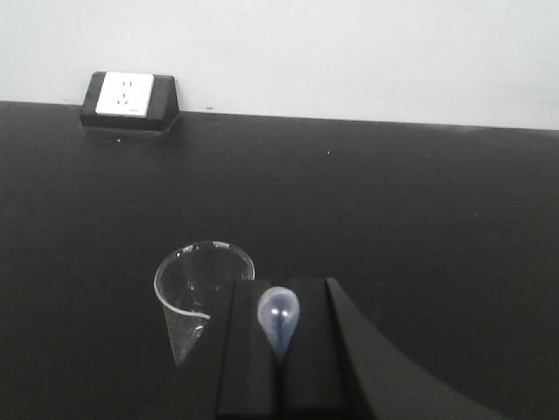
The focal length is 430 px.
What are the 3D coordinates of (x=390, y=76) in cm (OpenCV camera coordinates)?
(18.7, -20.0, 72.7)

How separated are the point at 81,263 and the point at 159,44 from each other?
423 mm

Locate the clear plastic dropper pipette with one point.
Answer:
[277,316]

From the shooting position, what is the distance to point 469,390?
13.90 inches

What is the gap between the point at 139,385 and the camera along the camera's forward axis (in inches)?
13.84

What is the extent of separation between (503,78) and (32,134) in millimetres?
775

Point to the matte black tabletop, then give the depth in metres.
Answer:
(437, 220), 0.539 metres

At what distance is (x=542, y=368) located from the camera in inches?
14.59

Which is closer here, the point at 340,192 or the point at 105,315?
the point at 105,315

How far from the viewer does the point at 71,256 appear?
474 mm

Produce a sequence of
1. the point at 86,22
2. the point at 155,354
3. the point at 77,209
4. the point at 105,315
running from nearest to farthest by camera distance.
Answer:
1. the point at 155,354
2. the point at 105,315
3. the point at 77,209
4. the point at 86,22

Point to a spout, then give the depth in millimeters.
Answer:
(201, 294), 366 millimeters

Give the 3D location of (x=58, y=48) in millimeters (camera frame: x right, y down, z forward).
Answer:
(-379, -254, 751)

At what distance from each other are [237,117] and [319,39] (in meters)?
0.196

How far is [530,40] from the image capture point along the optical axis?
67.4 centimetres

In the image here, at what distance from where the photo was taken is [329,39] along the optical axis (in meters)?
0.702

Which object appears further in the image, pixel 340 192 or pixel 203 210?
pixel 340 192

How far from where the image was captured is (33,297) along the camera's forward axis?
0.426m

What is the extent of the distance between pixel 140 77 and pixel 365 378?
760mm

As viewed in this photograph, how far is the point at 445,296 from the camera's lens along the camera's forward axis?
0.436m
